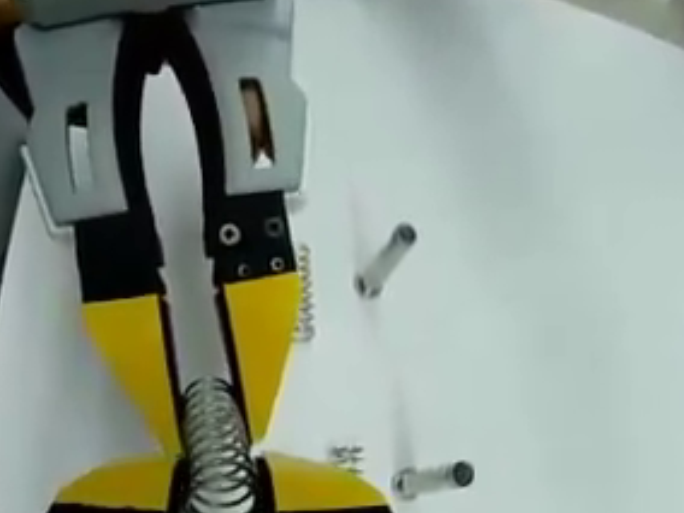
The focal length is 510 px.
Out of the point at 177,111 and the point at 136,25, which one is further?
the point at 177,111

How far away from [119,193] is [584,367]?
303mm

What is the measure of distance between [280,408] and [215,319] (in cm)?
5.8

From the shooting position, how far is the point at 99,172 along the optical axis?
0.12 meters

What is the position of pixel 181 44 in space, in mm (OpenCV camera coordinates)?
(-45, -64, 138)

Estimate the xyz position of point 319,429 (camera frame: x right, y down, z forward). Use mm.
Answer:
(-8, 85, 243)

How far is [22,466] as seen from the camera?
0.19 meters

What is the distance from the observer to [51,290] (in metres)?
0.24

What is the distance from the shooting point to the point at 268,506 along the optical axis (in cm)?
8.8

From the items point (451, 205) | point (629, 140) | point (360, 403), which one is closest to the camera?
point (360, 403)

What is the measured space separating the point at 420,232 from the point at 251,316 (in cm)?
20.5

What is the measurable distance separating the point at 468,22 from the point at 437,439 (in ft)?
1.33

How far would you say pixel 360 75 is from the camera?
0.39m

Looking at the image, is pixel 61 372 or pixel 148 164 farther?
pixel 148 164

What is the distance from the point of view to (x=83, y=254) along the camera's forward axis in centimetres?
12.0

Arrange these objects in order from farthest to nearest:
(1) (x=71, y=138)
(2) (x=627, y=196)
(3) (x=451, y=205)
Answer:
(2) (x=627, y=196), (3) (x=451, y=205), (1) (x=71, y=138)

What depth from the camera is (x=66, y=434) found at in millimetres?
205

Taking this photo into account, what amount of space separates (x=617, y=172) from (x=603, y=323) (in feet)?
0.56

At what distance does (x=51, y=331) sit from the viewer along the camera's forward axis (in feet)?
0.75

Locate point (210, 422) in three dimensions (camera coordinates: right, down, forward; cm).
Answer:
(-3.2, 4.4, 12.5)

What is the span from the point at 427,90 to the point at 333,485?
0.36 meters

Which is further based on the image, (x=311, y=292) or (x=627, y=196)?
(x=627, y=196)

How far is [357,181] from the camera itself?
328 mm
